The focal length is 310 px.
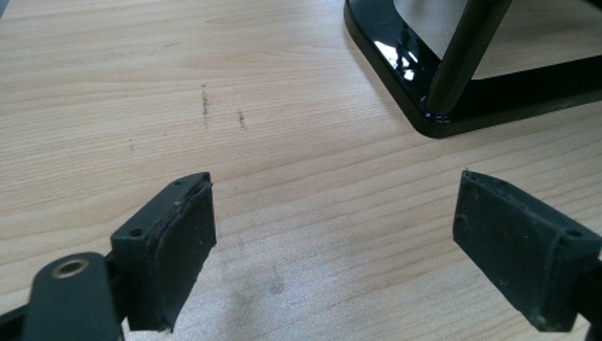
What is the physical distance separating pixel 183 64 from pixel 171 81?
0.064ft

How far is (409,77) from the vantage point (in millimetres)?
192

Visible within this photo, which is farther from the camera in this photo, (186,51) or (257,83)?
(186,51)

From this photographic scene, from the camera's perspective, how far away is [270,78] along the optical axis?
210 mm

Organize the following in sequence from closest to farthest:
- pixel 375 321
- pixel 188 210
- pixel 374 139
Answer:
1. pixel 188 210
2. pixel 375 321
3. pixel 374 139

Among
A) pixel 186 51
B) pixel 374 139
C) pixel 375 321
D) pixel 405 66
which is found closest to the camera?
pixel 375 321

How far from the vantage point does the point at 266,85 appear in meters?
0.206

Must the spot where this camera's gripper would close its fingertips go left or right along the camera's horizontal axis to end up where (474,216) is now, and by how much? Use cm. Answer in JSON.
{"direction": "right", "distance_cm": 4.0}

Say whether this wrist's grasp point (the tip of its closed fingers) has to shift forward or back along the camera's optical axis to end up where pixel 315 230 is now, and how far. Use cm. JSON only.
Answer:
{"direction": "forward", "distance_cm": 3.2}

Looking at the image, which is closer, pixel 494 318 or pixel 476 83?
pixel 494 318

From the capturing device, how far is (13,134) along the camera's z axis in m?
0.179

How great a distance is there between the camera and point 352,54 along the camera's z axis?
0.227 meters

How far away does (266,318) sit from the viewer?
123mm

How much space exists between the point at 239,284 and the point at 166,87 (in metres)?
0.142

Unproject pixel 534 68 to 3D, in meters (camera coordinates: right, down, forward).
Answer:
(0.151, -0.066, 0.198)

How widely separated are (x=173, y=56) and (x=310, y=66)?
0.100 metres

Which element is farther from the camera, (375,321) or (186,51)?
(186,51)

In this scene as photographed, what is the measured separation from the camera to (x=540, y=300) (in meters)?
0.066

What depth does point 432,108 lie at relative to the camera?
17.3 centimetres

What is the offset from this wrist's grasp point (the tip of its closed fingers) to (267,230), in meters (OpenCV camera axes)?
(-0.025, 0.021, 0.031)

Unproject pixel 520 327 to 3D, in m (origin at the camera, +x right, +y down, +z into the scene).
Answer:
(0.087, 0.062, 0.121)

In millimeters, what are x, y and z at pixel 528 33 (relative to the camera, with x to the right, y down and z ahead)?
(181, -109, 243)

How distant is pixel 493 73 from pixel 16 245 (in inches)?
11.53

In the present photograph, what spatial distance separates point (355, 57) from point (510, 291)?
7.41 inches

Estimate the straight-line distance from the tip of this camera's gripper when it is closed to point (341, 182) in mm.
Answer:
49

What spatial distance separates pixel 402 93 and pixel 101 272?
0.178 meters

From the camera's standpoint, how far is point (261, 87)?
0.673ft
